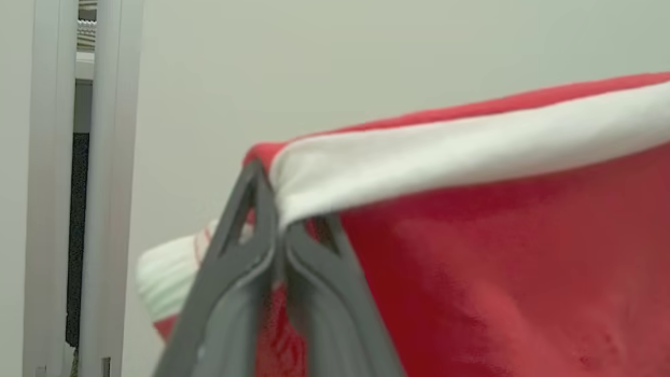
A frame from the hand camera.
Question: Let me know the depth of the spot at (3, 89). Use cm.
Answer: The camera is separated from the spot at (3, 89) by 37.2 centimetres.

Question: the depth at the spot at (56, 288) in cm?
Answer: The range from the camera to the spot at (56, 288) is 41.5 centimetres.

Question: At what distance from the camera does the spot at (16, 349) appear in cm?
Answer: The z-distance from the camera to the spot at (16, 349) is 40.3 centimetres.

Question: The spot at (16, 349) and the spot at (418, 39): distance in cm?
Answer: As the crow flies, the spot at (16, 349) to the spot at (418, 39) is 50.6 centimetres.

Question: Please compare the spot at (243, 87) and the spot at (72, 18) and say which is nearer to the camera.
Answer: Between the spot at (72, 18) and the spot at (243, 87), the nearer to the camera turns out to be the spot at (72, 18).

